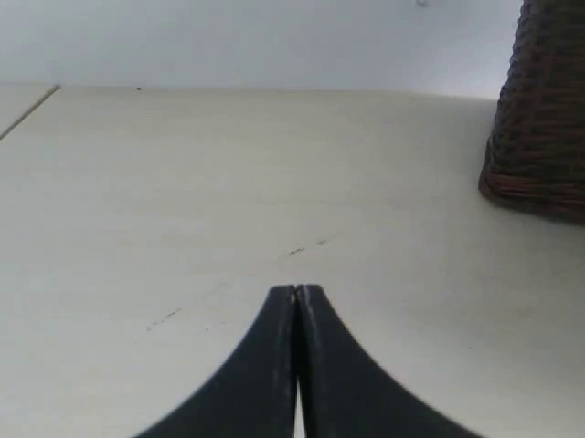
Robot, is the dark wicker basket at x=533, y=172 under 68 centimeters from your finger tips?
yes
